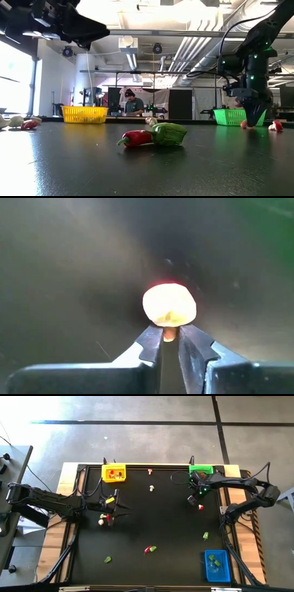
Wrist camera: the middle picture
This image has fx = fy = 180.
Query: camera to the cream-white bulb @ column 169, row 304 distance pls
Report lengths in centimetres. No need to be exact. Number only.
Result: 10
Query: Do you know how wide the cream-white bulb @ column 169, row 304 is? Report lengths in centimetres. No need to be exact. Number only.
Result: 3
